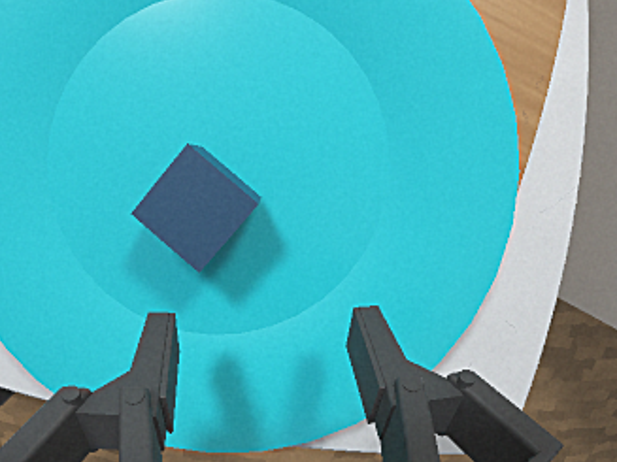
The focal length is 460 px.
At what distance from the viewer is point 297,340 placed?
0.549ft

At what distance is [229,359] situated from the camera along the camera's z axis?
0.166 meters

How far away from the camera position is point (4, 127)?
5.65 inches

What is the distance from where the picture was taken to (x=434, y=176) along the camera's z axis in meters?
0.159

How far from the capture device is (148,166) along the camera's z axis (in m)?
0.157

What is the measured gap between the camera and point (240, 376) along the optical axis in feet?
0.542

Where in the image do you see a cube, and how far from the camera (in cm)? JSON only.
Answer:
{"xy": [197, 206], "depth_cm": 13.3}

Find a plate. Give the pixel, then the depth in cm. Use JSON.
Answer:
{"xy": [272, 89], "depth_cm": 15.6}
